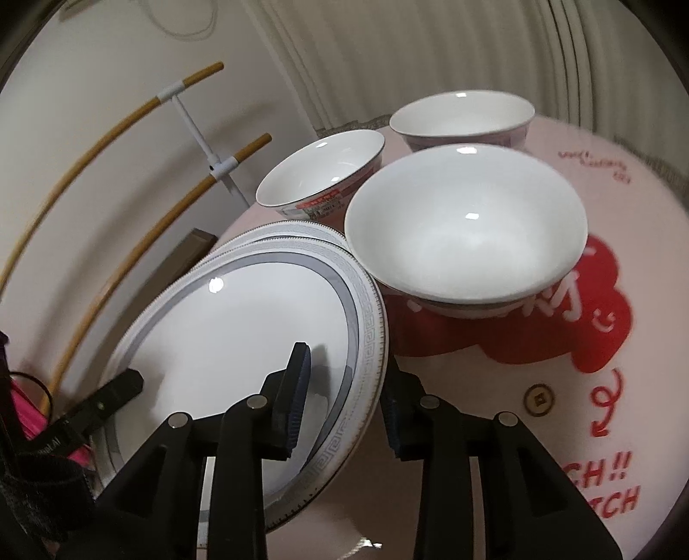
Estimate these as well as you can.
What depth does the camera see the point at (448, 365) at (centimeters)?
11.1 centimeters or so.

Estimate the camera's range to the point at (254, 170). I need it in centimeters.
It's about 126.0 centimeters away.

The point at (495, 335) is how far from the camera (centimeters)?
It's 11.0 centimeters away.

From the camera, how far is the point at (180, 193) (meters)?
The point at (180, 193) sits about 1.007 meters away.

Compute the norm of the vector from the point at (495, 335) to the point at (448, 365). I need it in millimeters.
Somewhere around 28 millimeters.

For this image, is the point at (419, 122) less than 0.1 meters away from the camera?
No.

